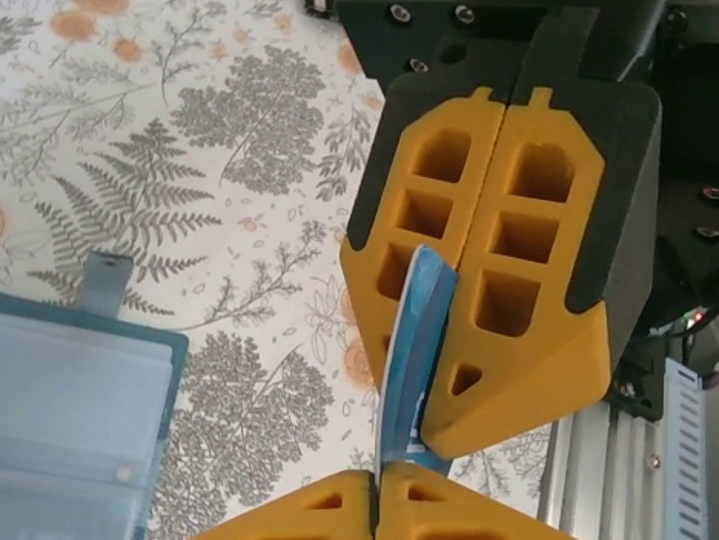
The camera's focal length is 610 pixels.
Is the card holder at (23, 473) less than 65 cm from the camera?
Yep
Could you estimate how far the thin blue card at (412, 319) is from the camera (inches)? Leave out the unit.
4
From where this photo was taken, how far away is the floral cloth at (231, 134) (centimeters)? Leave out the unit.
43
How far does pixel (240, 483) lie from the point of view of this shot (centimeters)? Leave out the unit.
31
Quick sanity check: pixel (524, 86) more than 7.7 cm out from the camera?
Yep
